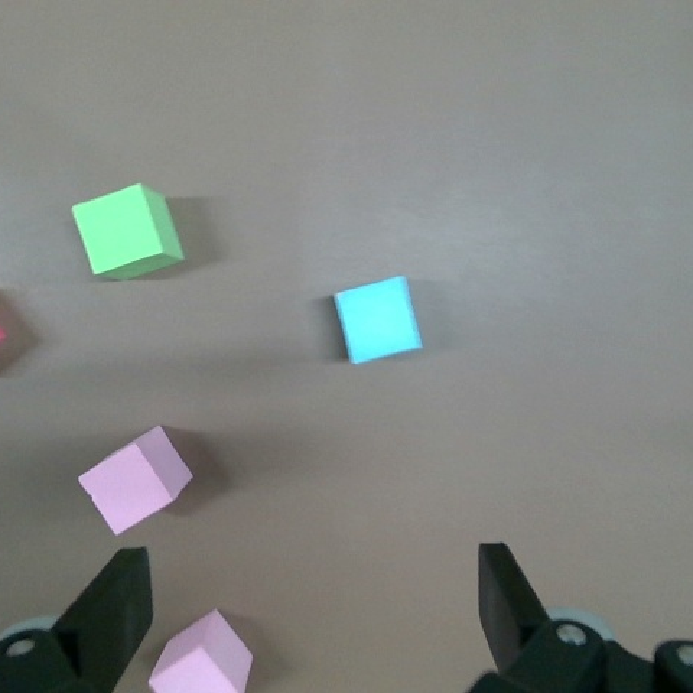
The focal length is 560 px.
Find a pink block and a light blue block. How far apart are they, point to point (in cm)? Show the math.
Pink block: at (142, 477), depth ≈ 46.8 cm
Light blue block: at (376, 311), depth ≈ 46.5 cm
Difference in the image plane ≈ 24.1 cm
Depth difference = 46.8 - 46.5 = 0.3 cm
Total distance = sqrt(difference in the image plane^2 + depth difference^2) = sqrt(24.1^2 + 0.3^2) = 24.1 cm
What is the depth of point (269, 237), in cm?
51.7
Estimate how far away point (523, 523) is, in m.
0.540
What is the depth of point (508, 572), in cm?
12.9
